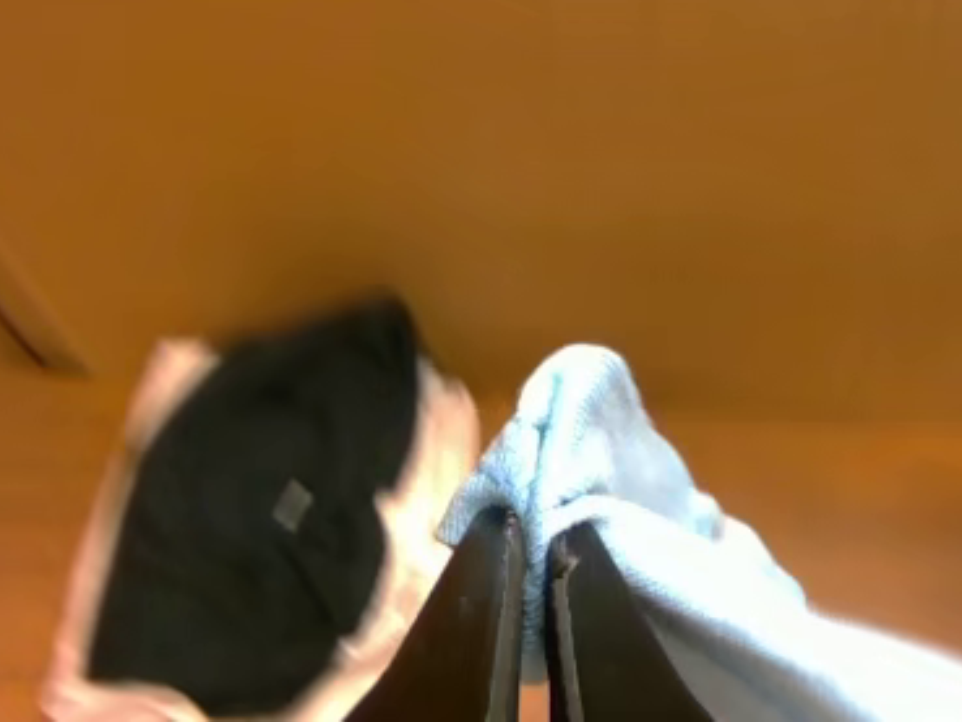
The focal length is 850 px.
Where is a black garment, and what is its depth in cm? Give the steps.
Location: (243, 577)
Endpoints: (142, 465), (382, 528)
Size in pixels = sqrt((382 - 142)^2 + (528 - 465)^2) = 248 px
Actual size ≈ 16.3 cm
Depth = focal length * actual size / size in pixels = 850 * 16.3 / 248 = 55.9 cm
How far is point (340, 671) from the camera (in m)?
0.543
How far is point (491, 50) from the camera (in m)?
0.488
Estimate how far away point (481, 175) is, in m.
0.563
